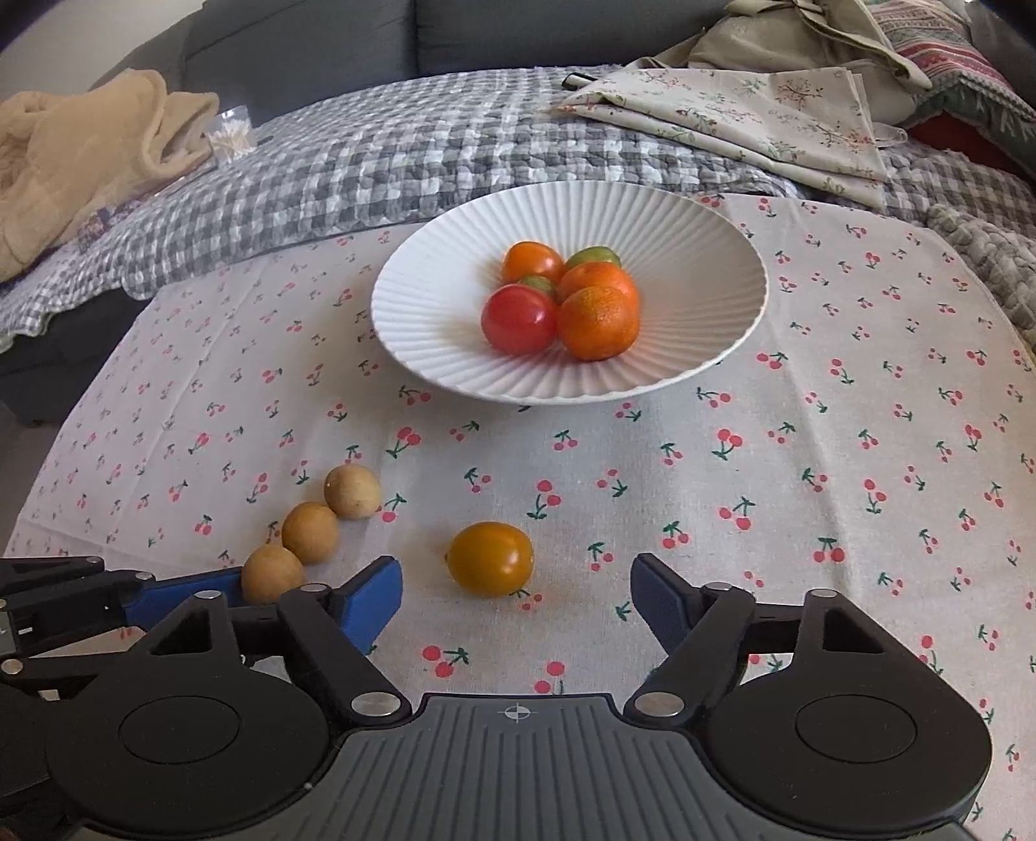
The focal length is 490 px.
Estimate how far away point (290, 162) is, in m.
0.40
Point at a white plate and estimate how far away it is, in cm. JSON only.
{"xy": [691, 313], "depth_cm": 23.4}
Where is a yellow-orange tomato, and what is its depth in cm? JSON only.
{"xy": [489, 557], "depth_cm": 17.2}
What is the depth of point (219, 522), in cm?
22.7
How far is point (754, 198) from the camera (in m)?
0.30
